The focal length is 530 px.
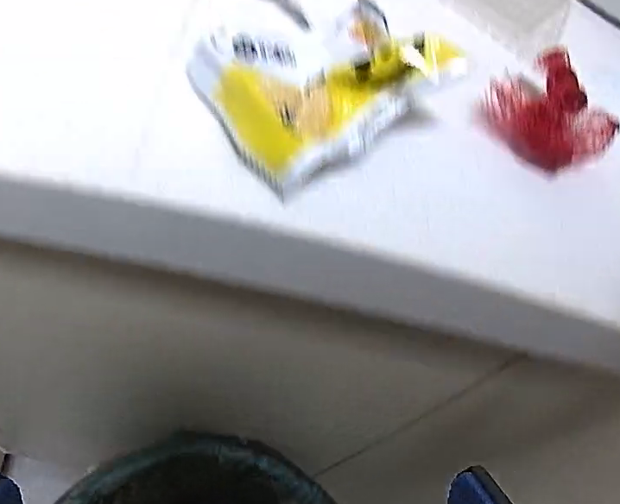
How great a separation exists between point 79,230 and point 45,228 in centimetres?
1.3

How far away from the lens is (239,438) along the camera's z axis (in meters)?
0.438

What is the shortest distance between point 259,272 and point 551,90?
181mm

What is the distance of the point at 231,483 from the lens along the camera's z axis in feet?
1.500

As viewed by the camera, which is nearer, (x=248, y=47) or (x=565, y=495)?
(x=248, y=47)

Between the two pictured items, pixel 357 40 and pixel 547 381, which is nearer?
pixel 357 40

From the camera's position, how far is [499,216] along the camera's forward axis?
207 mm

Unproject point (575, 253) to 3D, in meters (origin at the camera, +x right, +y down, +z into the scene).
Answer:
(0.116, -0.003, 0.212)

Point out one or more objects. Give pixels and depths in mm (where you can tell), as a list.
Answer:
- red mesh net (543, 118)
- yellow snack wrapper (314, 114): 178 mm

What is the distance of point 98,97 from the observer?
18.0cm

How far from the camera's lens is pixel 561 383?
29.4 cm

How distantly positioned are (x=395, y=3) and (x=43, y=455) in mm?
725

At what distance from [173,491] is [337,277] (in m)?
0.394

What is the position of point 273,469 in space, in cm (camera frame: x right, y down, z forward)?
(-2.9, 18.6, 43.2)

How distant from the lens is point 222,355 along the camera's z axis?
300 mm

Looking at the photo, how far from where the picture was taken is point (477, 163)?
220mm

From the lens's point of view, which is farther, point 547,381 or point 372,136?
point 547,381

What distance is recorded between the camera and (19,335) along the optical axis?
30.3cm
